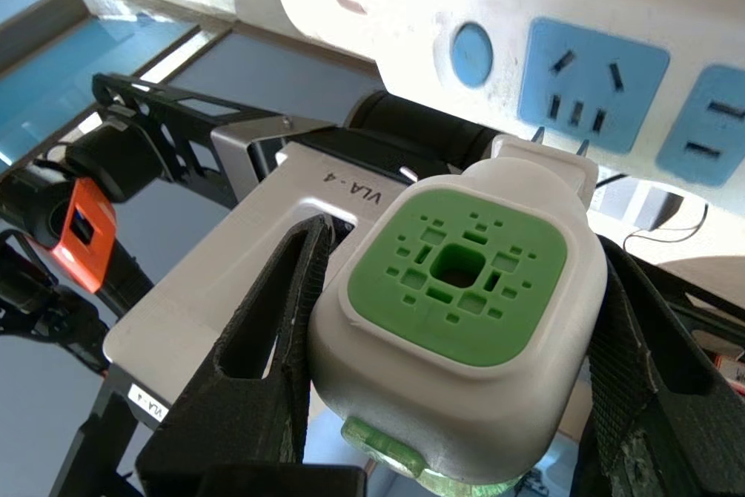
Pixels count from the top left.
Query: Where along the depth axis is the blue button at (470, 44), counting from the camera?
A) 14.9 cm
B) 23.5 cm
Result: A
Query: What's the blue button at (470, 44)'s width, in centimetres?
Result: 1.4 cm.
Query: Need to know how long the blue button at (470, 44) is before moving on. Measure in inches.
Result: 0.8 in.
